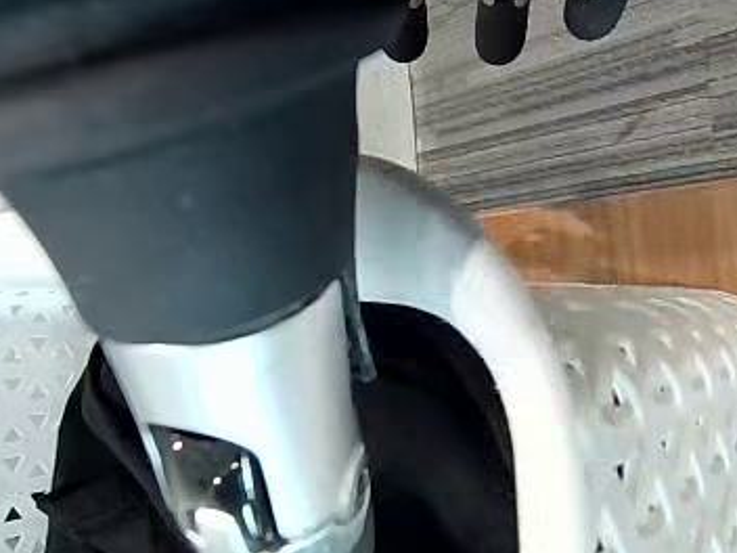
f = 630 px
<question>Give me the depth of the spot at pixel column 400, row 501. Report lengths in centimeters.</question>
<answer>14.8</answer>
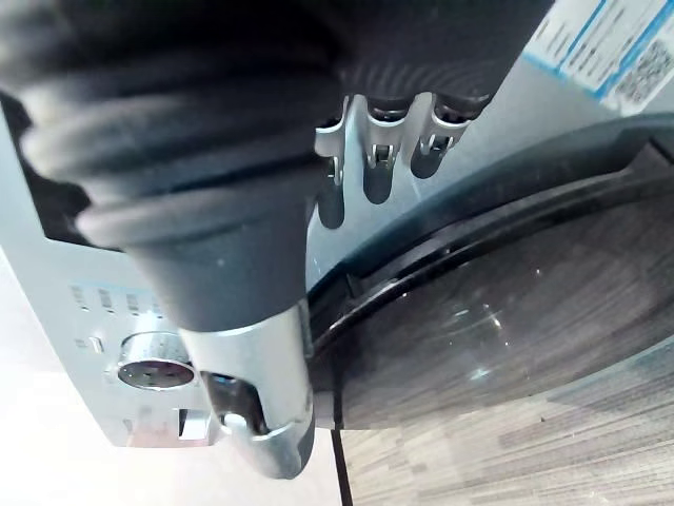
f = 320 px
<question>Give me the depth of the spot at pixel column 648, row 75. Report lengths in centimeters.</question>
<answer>12.2</answer>
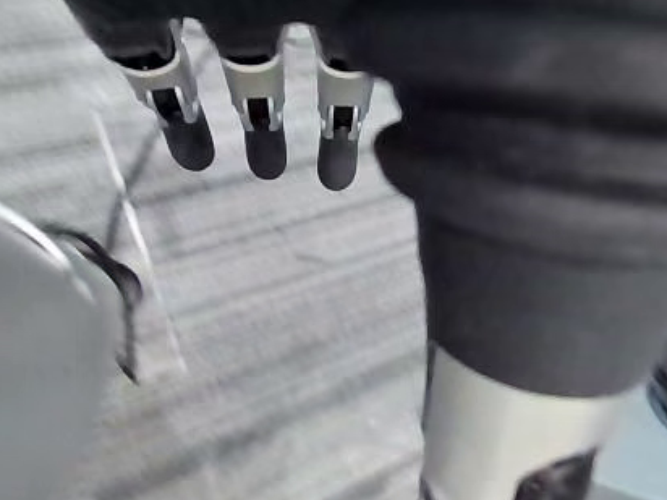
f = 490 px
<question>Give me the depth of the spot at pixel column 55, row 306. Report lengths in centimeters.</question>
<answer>16.4</answer>
